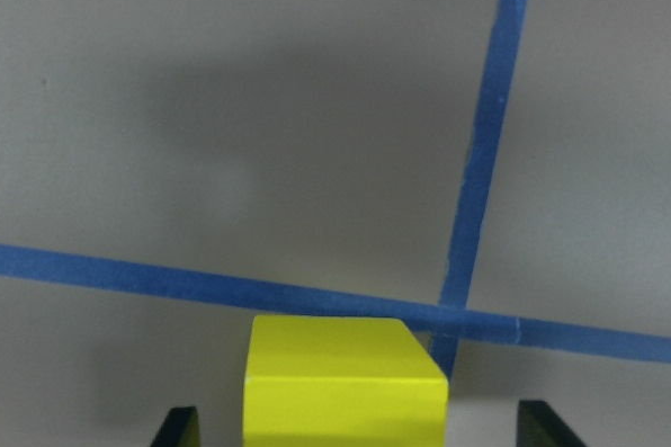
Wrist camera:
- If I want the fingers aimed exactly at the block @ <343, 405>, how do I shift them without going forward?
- Left: 0.5 centimeters, up: 2.0 centimeters.
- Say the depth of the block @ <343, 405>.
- 12.2 centimeters.
